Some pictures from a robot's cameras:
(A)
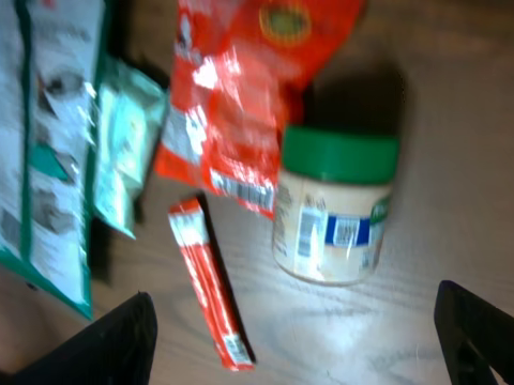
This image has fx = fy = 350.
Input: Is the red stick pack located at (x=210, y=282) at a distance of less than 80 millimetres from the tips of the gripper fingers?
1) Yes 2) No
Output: 2
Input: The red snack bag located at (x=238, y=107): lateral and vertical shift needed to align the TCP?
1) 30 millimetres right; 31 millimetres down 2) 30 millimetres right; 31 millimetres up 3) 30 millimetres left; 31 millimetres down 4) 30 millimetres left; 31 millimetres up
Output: 4
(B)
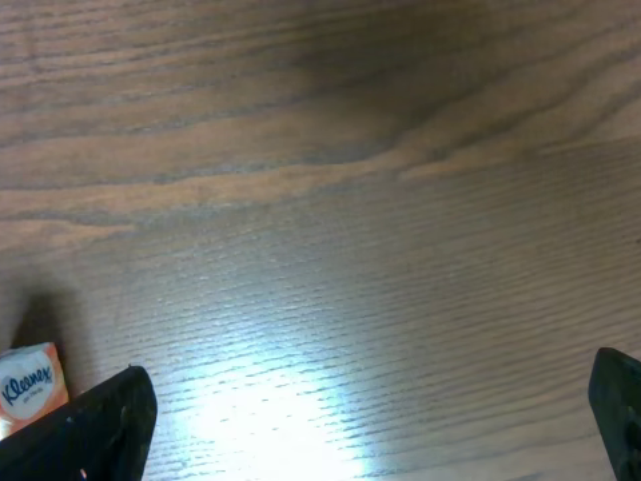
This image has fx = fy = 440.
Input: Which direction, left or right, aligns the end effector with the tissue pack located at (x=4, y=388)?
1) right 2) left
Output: 2
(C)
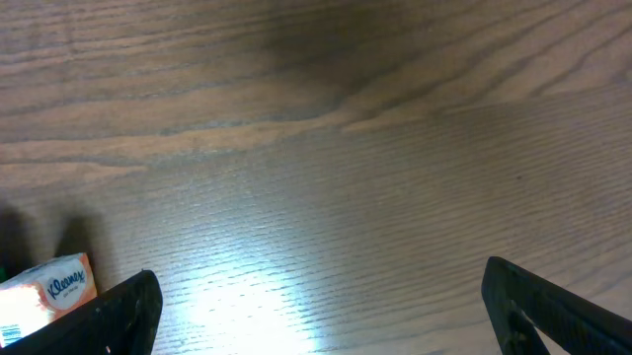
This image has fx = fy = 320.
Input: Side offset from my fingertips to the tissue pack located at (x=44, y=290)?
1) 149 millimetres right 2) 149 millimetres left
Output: 2
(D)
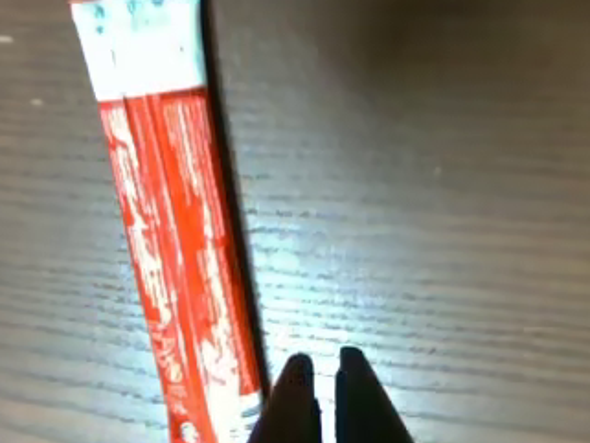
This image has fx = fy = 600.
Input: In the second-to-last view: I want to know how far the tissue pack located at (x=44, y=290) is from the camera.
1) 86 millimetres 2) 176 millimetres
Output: 2
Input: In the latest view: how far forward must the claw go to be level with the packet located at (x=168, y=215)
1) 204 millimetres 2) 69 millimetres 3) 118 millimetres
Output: 2
